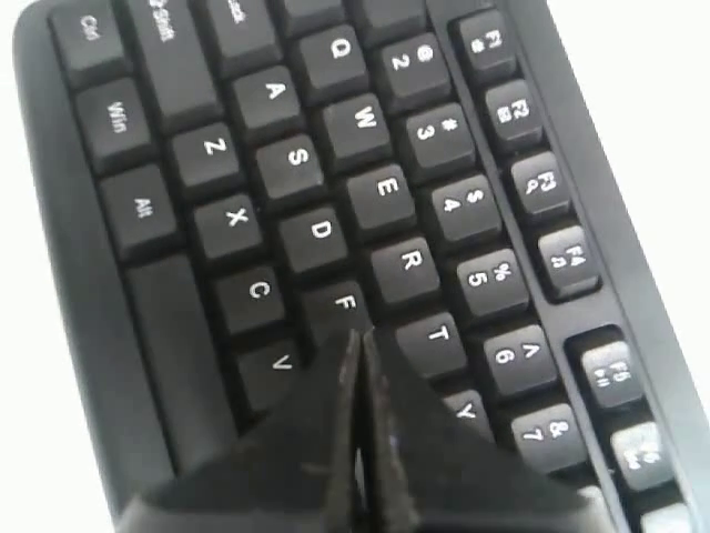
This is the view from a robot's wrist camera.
Query: With 3 inches more along my pointing direction, would I still be short of the keyboard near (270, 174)?
Options: Yes | No
Result: No
Query: Would lining up on the keyboard mean heading right?
Options: No | Yes
Result: No
